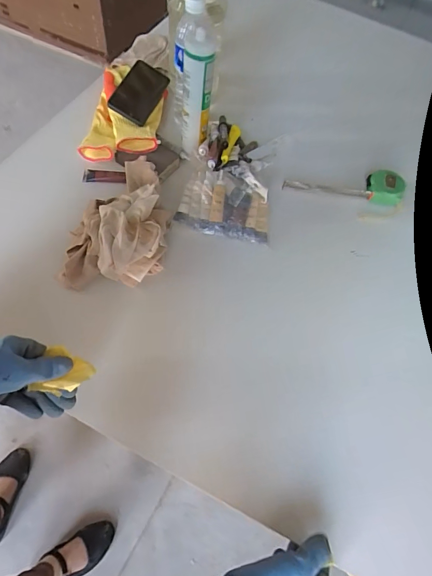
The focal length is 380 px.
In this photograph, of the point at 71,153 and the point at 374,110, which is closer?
the point at 71,153

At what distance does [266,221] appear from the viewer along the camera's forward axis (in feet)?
2.172

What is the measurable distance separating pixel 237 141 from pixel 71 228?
37.1 cm

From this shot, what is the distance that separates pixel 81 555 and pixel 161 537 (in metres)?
0.218

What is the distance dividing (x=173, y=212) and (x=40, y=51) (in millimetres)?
2117

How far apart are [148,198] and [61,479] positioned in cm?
96.0

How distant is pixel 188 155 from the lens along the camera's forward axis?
0.722m

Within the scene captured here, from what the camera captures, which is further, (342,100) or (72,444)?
(72,444)

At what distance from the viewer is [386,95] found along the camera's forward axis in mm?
933

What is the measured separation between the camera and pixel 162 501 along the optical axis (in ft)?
3.704

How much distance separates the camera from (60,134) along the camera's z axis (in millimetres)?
717

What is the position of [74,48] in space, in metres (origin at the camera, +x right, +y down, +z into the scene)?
(-0.764, -1.294, 2.055)

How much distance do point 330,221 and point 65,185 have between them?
485mm

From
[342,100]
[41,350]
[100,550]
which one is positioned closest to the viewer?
[41,350]

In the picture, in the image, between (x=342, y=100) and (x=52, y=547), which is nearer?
(x=342, y=100)

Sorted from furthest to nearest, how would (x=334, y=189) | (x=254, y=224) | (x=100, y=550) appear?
(x=100, y=550) > (x=334, y=189) > (x=254, y=224)

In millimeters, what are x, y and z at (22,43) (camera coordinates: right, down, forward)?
(-1112, -1403, 2181)

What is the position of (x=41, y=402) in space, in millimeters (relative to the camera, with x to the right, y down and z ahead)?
(-207, 135, 450)

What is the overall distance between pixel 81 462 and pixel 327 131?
1.147m

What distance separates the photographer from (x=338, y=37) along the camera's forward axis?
103.3 cm

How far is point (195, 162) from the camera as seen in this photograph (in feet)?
2.281

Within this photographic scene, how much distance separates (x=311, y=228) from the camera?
69.2 cm

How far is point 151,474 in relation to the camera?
115.5 centimetres
